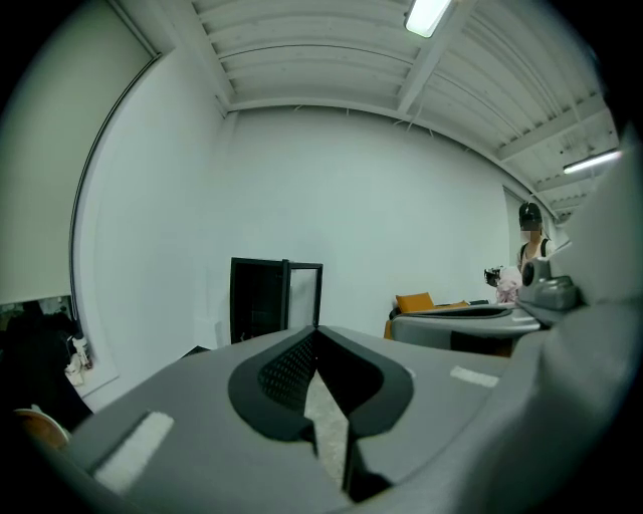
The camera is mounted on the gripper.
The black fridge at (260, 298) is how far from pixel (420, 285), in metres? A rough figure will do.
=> ~1.51 metres.
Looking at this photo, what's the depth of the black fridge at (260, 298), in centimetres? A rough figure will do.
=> ~120 centimetres.
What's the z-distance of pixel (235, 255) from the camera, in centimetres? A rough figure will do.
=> ~128 centimetres.
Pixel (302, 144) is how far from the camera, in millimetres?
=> ~1328 millimetres.
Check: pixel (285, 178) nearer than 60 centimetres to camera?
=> No.
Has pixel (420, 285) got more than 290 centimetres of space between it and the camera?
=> No.
